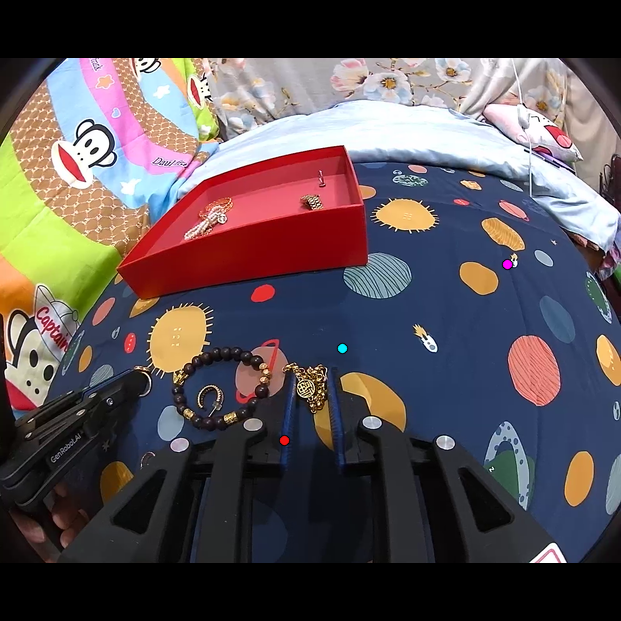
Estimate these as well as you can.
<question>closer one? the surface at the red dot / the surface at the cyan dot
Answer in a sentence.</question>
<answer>The surface at the red dot and the surface at the cyan dot differ in depth, and the closer of them is the surface at the red dot.</answer>
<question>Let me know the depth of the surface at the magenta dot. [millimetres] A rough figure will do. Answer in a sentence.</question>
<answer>Relative to the camera, the surface at the magenta dot sits at a depth of 151 mm.</answer>
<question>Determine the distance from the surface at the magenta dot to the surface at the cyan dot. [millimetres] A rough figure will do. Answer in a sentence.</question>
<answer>Measured point to point, the surface at the magenta dot and the surface at the cyan dot are 163 mm apart.</answer>
